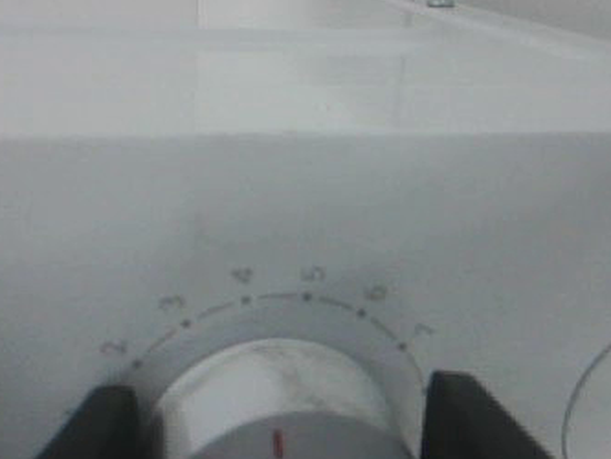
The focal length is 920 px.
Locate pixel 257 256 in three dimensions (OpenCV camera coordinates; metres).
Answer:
(-0.006, 0.003, 0.114)

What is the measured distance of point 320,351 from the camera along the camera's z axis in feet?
0.38

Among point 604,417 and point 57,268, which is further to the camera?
point 604,417

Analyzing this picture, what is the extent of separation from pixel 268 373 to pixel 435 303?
2.5 cm

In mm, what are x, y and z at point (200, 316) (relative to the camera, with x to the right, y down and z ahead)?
(-13, 11, 115)

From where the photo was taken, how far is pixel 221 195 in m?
0.11

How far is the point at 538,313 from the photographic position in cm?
12.5

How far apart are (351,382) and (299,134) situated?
31 mm

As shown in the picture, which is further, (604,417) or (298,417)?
(604,417)

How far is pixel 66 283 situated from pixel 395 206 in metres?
0.04

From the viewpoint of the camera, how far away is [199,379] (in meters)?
0.12

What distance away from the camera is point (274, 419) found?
0.10 meters

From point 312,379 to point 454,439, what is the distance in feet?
0.06

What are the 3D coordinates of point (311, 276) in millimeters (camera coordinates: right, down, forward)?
(1, 6, 116)

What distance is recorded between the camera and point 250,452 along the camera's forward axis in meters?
0.11

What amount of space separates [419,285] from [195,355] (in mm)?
30

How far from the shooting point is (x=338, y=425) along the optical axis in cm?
10.7

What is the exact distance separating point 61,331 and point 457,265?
0.167 feet

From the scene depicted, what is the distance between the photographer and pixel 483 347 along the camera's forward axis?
12.5 centimetres

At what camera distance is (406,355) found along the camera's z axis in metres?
0.12
